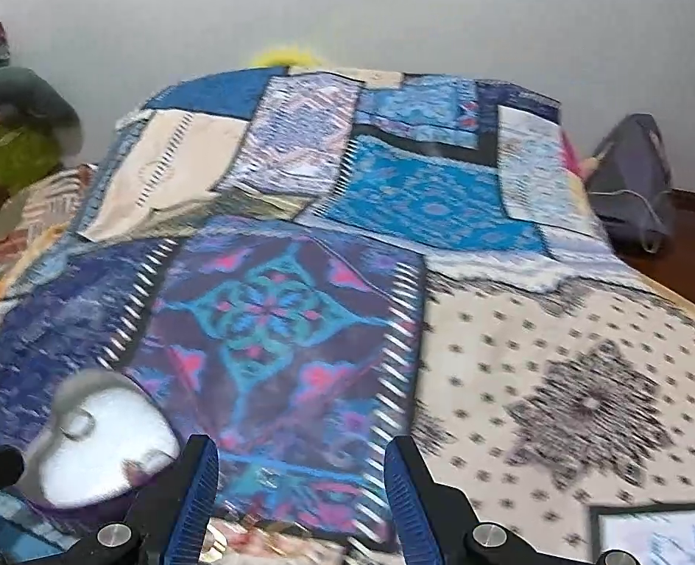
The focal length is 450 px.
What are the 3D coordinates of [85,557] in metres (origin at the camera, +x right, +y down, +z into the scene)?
(-0.045, 0.047, 0.058)

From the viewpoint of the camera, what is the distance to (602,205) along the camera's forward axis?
1.230 metres

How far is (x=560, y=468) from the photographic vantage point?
0.195 metres

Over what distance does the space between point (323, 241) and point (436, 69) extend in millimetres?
1226

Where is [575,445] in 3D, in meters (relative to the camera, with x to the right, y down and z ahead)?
(0.119, 0.078, 0.201)

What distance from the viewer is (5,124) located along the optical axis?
4.181 feet

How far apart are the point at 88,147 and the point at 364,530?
1912 millimetres

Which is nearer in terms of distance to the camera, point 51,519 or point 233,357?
point 51,519

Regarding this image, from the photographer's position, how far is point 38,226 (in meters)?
0.927

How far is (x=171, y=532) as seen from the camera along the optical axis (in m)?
0.071

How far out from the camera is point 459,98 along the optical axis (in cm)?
70.4

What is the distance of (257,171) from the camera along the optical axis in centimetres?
63.8

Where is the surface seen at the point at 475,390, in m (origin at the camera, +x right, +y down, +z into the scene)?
(0.080, 0.064, 0.267)

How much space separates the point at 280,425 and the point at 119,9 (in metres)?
1.638

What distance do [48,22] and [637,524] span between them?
2015mm

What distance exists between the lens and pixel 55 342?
31.2cm

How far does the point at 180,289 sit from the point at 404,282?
170 millimetres

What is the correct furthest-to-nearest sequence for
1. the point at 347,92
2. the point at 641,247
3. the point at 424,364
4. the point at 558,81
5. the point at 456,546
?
the point at 558,81, the point at 641,247, the point at 347,92, the point at 424,364, the point at 456,546

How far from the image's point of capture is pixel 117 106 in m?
1.509

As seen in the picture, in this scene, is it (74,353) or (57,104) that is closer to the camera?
(74,353)

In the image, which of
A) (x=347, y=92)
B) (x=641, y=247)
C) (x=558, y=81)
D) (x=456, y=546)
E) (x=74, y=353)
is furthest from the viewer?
(x=558, y=81)

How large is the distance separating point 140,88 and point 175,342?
152.9cm

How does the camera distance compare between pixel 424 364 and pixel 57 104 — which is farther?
pixel 57 104
